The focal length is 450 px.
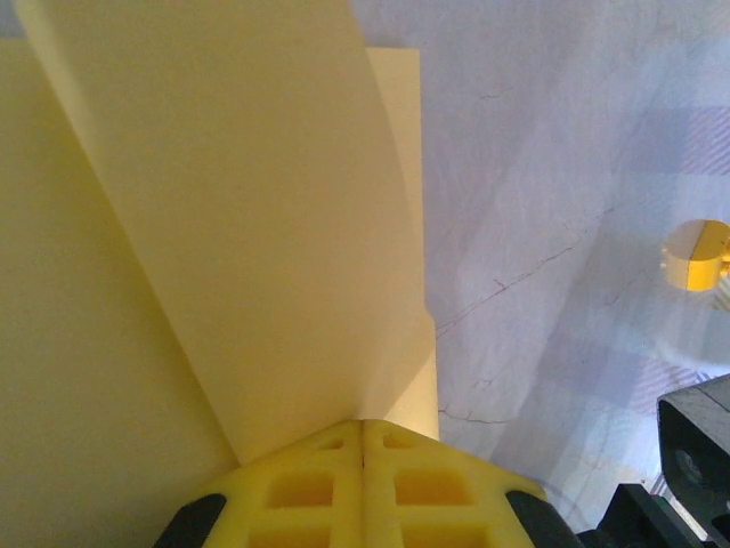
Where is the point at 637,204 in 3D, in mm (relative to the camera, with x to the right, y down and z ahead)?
(138, -35, 220)

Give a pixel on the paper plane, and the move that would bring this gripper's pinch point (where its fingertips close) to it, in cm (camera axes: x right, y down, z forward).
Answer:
[240, 217], offset (-1.8, -4.4, -2.7)

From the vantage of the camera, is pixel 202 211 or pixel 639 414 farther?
pixel 639 414

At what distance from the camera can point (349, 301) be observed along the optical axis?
85 millimetres

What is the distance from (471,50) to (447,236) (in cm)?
4.2

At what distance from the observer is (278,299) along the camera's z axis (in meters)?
0.073

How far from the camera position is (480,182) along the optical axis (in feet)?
0.368

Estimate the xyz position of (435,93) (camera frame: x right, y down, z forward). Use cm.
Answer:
(1.6, -3.8, 9.3)

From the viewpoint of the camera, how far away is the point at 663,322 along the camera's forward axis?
0.330 m

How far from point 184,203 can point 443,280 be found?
0.066 metres

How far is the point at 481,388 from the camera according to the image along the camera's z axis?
0.134 meters

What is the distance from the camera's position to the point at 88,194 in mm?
52

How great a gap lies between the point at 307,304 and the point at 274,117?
0.031m

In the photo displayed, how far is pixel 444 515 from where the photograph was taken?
5.8 cm

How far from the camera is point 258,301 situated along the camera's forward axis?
0.071 meters

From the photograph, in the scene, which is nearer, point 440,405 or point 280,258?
point 280,258

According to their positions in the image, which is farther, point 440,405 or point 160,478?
point 440,405

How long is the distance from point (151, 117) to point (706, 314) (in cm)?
64.6
